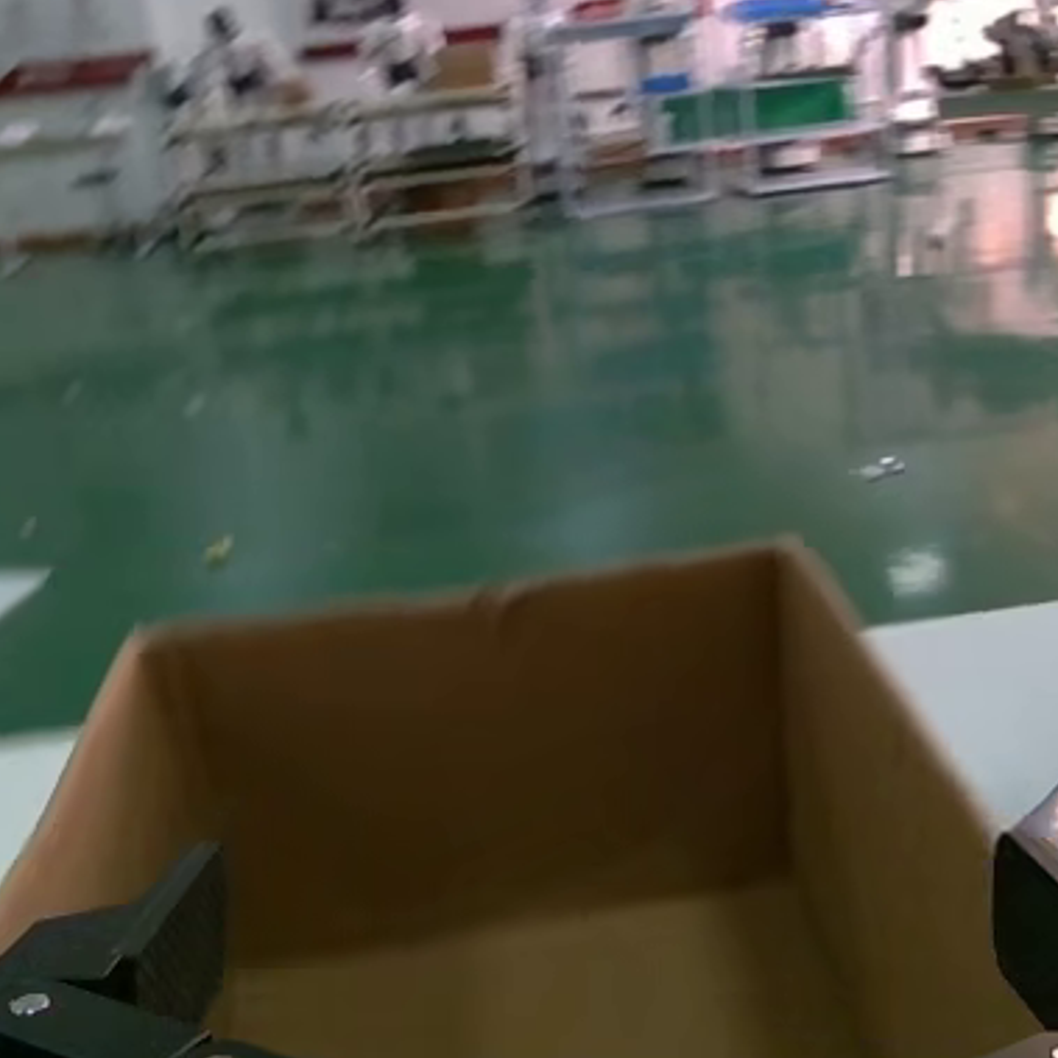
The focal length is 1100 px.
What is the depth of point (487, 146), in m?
6.419
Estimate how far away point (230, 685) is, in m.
0.405
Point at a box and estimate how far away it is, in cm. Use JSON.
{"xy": [526, 777], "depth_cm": 42.5}
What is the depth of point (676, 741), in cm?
42.5
